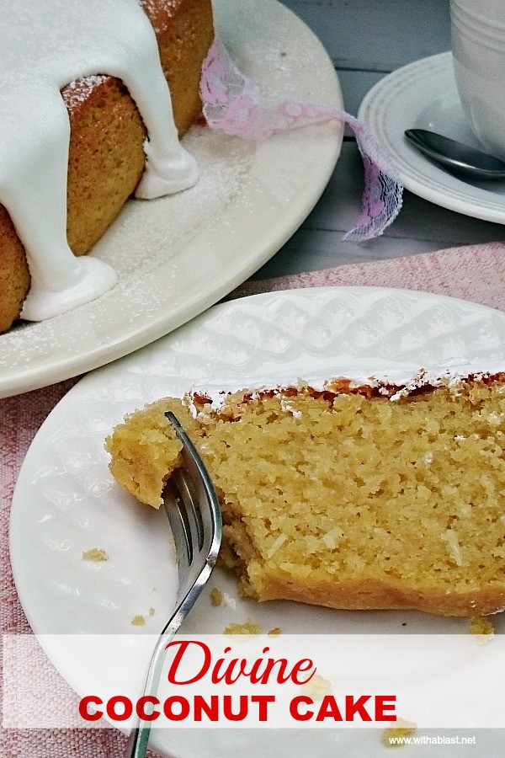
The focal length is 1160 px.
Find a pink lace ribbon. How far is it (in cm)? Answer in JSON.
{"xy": [286, 114], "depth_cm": 69.3}
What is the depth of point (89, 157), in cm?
63.1
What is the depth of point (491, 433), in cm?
52.4
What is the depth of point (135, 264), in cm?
63.5
